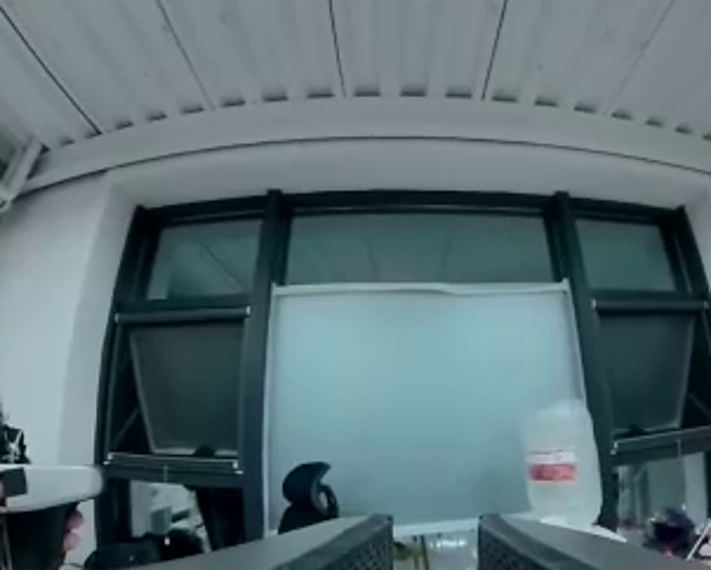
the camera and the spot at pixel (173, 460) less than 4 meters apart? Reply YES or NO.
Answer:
YES
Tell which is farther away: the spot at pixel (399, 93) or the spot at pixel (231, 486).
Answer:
The farther one is the spot at pixel (399, 93).
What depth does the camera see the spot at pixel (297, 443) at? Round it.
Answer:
Estimated at 1.6 meters.
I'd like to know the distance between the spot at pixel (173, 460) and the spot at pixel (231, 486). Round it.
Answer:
Best guess: 0.3 meters.
